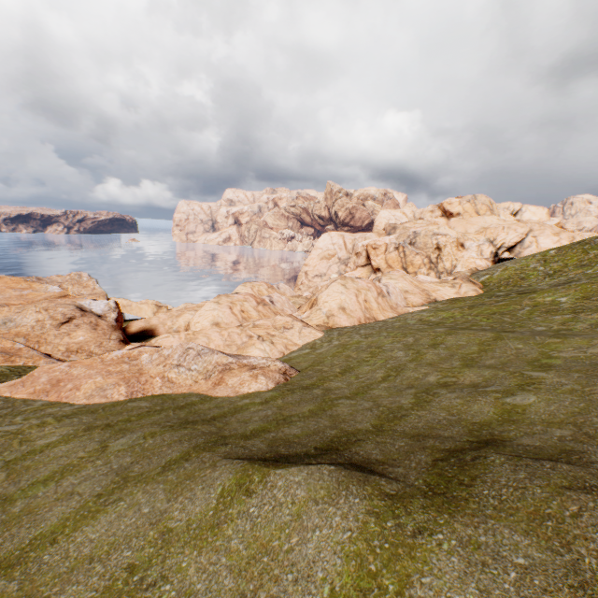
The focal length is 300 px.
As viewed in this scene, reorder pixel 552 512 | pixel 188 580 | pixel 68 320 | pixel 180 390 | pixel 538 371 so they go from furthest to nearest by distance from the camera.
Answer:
pixel 68 320
pixel 180 390
pixel 538 371
pixel 188 580
pixel 552 512

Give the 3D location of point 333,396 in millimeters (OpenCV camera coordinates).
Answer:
(1703, 4875, 14930)

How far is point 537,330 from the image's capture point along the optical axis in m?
23.0

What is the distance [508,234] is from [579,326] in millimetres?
56950

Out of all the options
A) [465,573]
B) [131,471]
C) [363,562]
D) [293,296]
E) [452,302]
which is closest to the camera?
[465,573]

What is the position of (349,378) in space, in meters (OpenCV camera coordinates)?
(3.07, 4.82, 18.03)

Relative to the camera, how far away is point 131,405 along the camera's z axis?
15555 millimetres

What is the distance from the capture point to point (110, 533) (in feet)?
21.1

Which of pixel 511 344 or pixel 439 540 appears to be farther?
pixel 511 344

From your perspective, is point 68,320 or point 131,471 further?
point 68,320

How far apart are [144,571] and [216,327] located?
27897 millimetres

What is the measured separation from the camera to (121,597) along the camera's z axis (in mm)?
5074

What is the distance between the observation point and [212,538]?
5.54m

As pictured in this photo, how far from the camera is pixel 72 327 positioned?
3194cm

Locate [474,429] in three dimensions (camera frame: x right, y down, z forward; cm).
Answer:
(559, 416, 955)

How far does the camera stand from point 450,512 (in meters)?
5.09

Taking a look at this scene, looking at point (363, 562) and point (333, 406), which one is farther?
point (333, 406)

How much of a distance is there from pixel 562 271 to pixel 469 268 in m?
20.5

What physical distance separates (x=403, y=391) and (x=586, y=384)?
6818mm

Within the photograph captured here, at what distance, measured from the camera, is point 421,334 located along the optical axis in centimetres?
2347

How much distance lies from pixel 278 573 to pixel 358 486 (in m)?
1.90

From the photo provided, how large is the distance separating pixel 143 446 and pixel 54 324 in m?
29.9

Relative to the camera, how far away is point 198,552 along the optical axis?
17.7 ft
